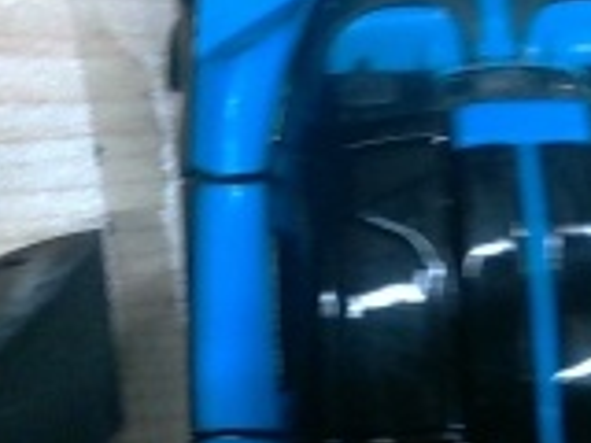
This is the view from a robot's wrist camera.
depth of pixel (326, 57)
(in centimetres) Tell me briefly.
Along the camera's viewing axis, pixel (326, 57) is 7.4 cm out.
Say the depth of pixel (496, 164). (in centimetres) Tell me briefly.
From where the picture was taken, pixel (496, 164) is about 6.6 cm away.
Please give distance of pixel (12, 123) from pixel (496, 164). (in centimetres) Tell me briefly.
The distance of pixel (12, 123) from pixel (496, 164) is about 7.0 cm.
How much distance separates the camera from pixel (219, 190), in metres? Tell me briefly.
From where the picture was taken, pixel (219, 190) is about 0.073 m away.
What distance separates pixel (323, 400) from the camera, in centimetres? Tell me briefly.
Along the camera's viewing axis, pixel (323, 400) is 6.6 cm out.
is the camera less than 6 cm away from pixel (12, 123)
No
